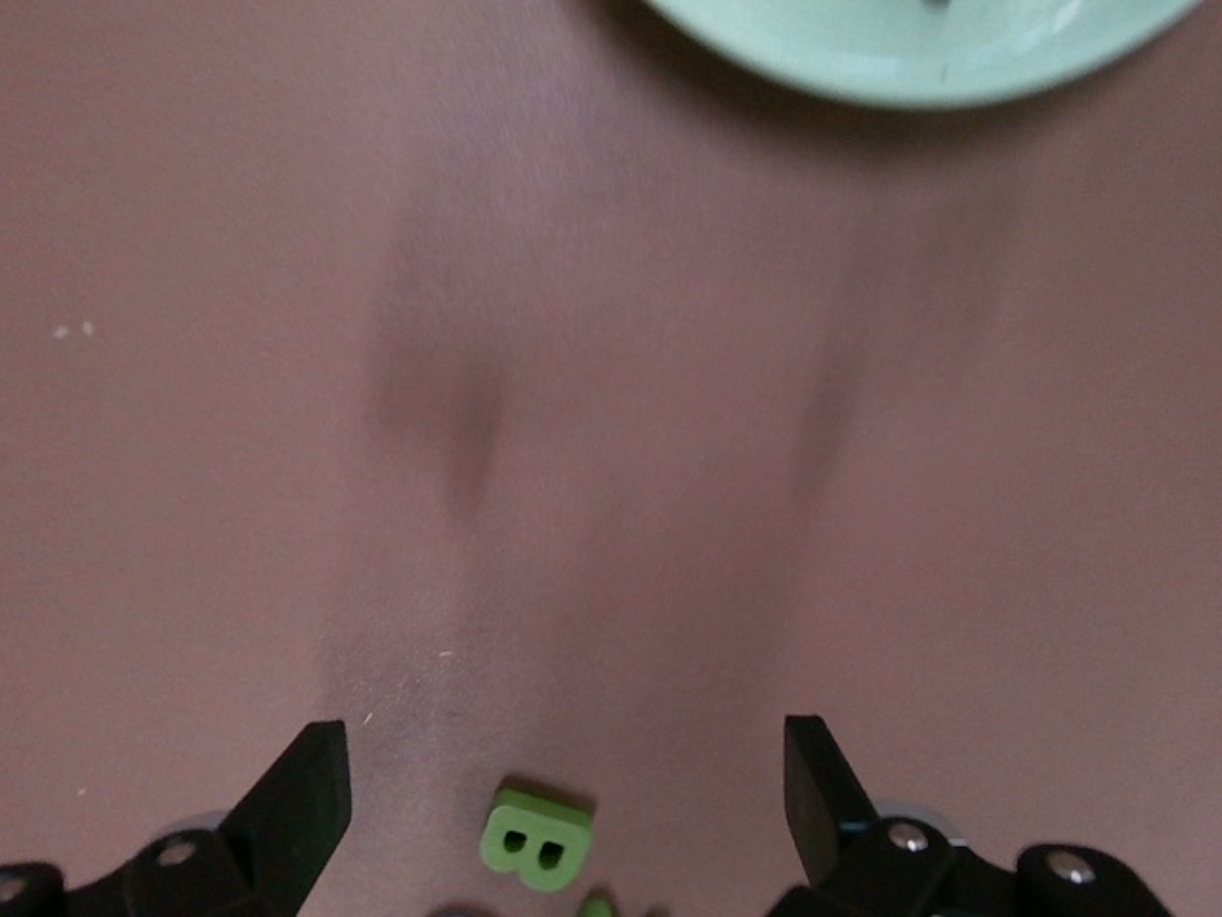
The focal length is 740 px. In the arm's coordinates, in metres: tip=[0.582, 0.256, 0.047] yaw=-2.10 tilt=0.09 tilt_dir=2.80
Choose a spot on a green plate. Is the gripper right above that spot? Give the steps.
Green plate: pixel (871, 52)
Where the gripper would land: (573, 633)
Error right in the image ≈ 0.074 m
Error up in the image ≈ 0.150 m
Image right, in the arm's axes = (cos(yaw), sin(yaw)) = (cos(-2.10), sin(-2.10)) = (-0.505, -0.863)
Image up, in the arm's axes = (-sin(yaw), cos(yaw)) = (0.863, -0.505)
Move = error right * image right + error up * image up = 0.074 * (-0.505, -0.863) + 0.150 * (0.863, -0.505) = (0.092, -0.140) m
Target = tip + move = (0.582, 0.256) + (0.092, -0.140) = (0.674, 0.116) m
Distance to move = sqrt(0.092^2 + (-0.140)^2) = 0.168 m
Lined up (within 0.02 m)? 0.168 >= 0.02, so no
